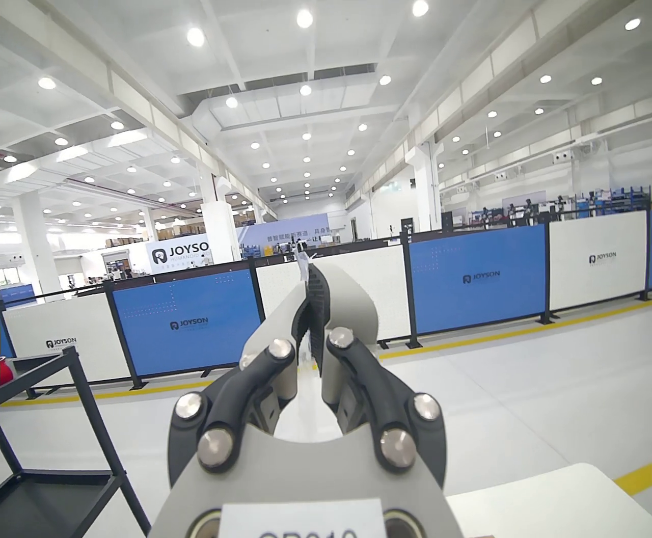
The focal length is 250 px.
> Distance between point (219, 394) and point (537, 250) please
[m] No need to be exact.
around 3.20 m
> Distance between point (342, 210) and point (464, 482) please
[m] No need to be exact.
around 6.24 m
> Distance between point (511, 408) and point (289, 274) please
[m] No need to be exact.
around 1.88 m
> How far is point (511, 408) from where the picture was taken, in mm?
around 1520 mm
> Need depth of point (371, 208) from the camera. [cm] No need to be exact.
around 698 cm
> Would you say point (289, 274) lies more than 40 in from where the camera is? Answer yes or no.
yes
